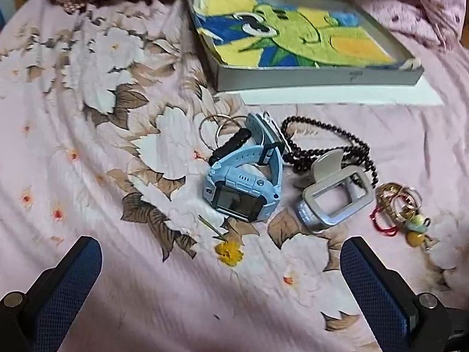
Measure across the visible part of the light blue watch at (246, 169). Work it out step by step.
Actual size ≈ 5.3 cm
Endpoints: (226, 155), (281, 194)
Apparent size = sqrt((281 - 226)^2 + (194 - 155)^2) = 67 px
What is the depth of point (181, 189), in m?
0.222
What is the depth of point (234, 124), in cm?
27.8
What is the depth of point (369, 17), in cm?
44.4
